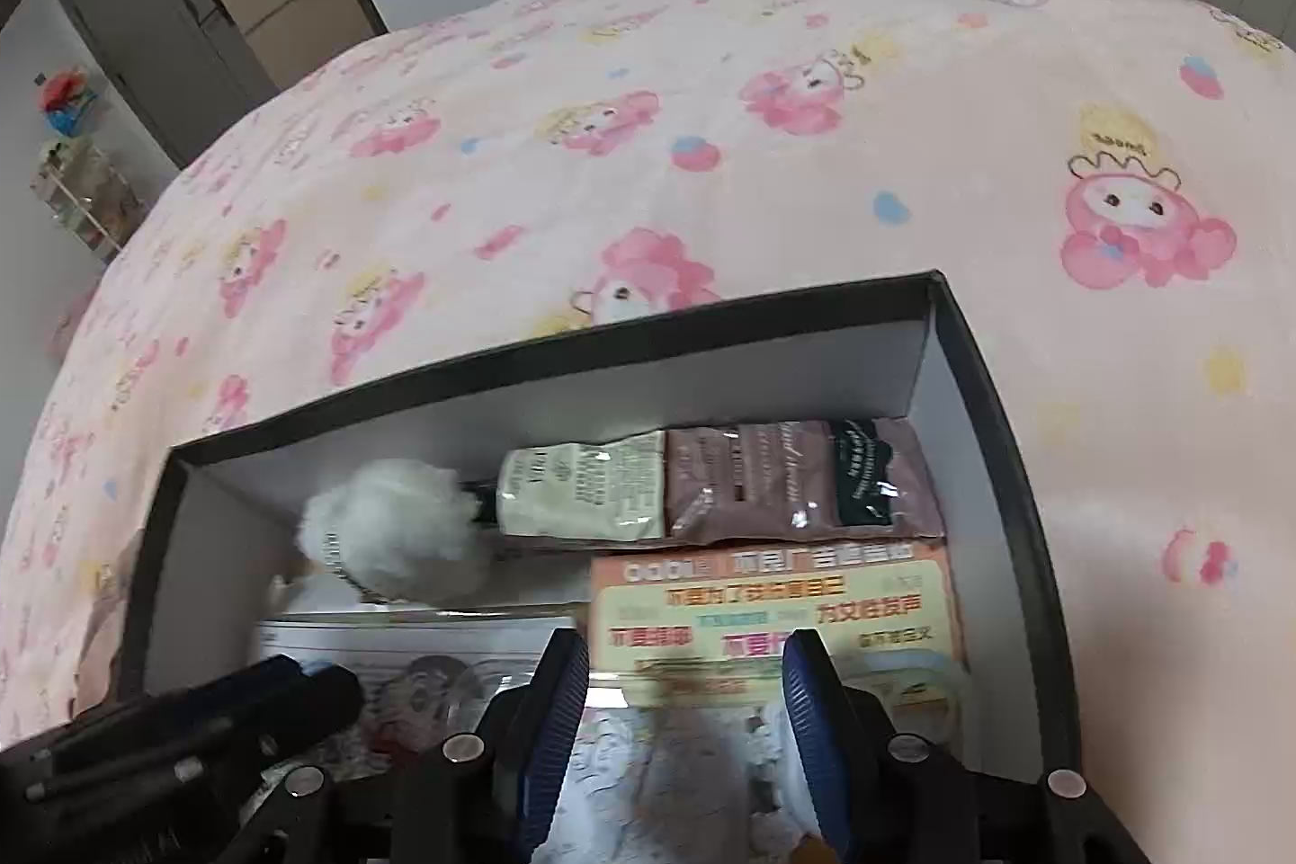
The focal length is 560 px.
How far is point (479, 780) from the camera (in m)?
0.075
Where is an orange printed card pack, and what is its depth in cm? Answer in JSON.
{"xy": [773, 604], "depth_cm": 15.2}
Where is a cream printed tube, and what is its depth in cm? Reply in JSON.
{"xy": [585, 485], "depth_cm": 15.9}
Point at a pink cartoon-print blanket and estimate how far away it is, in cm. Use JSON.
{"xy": [782, 182], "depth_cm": 22.7}
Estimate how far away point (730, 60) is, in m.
0.293
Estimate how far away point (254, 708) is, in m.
0.104
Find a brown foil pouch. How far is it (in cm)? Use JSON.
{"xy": [800, 474], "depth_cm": 15.2}
